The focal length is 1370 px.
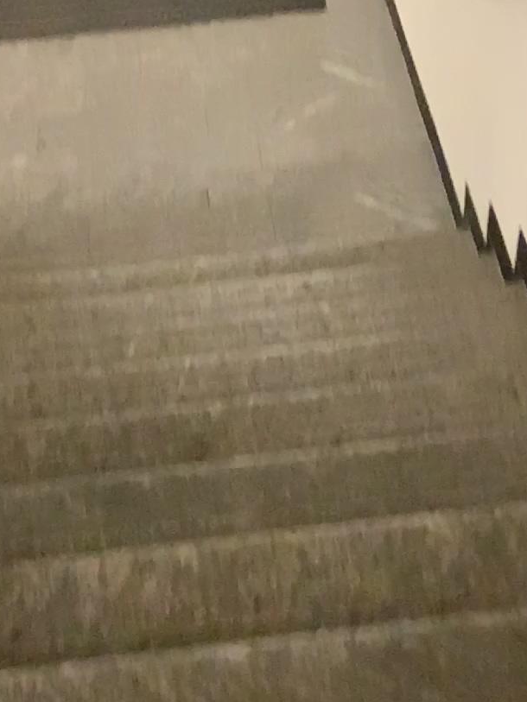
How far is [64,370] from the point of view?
10.6 ft

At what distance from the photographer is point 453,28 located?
3.97 metres

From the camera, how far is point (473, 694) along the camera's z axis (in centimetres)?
175

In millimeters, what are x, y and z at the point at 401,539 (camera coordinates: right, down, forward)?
(220, 300, 2186)

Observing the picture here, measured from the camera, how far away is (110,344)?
3409 mm

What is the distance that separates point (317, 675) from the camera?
175 centimetres

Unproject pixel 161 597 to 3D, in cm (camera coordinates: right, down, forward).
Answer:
(-15, 37, 206)

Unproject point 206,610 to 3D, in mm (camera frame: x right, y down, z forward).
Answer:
(-83, 379, 2008)

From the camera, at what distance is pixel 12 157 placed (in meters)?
4.78

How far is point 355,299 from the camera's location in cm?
358

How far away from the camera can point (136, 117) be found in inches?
196

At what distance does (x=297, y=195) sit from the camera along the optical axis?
4464 millimetres
